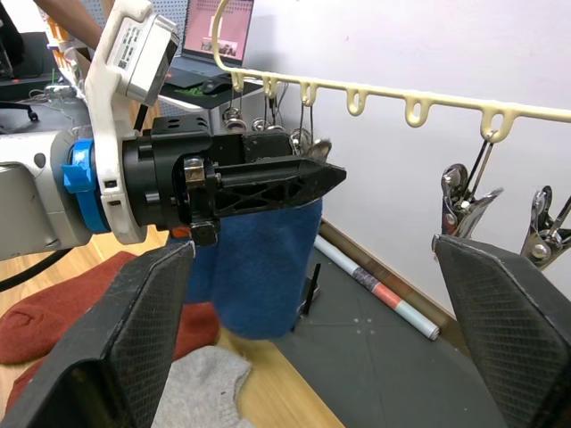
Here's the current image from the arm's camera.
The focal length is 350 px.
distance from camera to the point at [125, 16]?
15.0 centimetres

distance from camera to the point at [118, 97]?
15.7 centimetres

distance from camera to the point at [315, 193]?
18.4 centimetres

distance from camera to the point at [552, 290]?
6.9 centimetres

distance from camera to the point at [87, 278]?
39.8 centimetres

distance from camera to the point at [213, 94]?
108.2 centimetres

